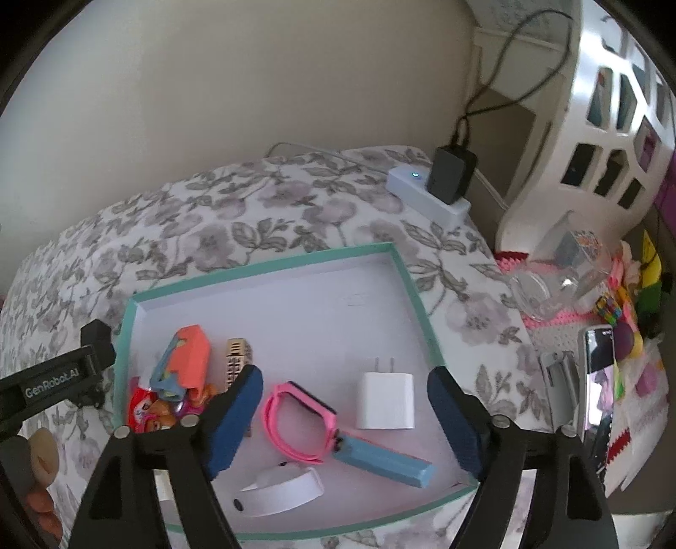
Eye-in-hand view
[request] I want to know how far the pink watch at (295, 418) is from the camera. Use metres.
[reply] 0.190
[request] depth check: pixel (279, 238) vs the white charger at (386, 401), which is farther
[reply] pixel (279, 238)
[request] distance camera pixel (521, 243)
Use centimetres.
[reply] 28.4
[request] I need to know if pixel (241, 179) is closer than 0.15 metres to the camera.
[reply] Nope.
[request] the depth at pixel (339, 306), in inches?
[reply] 9.6
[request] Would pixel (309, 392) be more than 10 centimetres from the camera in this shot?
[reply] Yep.
